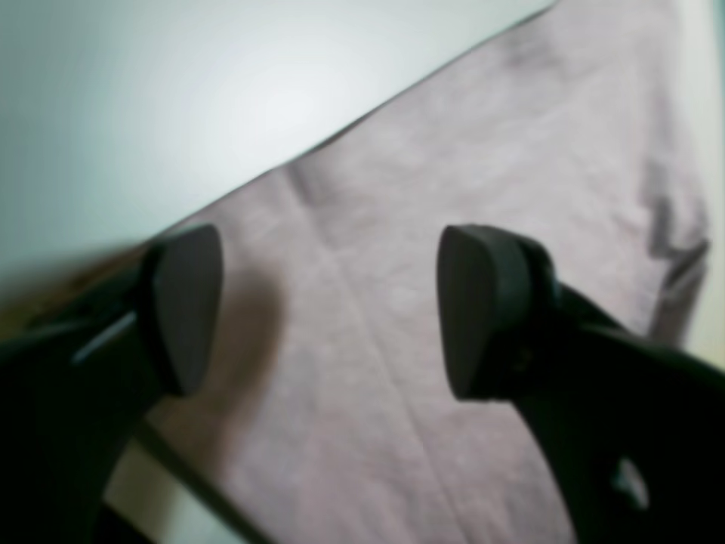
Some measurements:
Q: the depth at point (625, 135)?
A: 0.343 meters
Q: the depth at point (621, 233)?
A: 0.345 meters
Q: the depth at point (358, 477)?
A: 0.178 meters
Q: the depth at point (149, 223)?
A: 0.121 meters
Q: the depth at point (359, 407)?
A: 0.178 meters
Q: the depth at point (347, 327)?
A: 0.172 meters
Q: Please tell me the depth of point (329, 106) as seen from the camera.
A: 0.163 meters
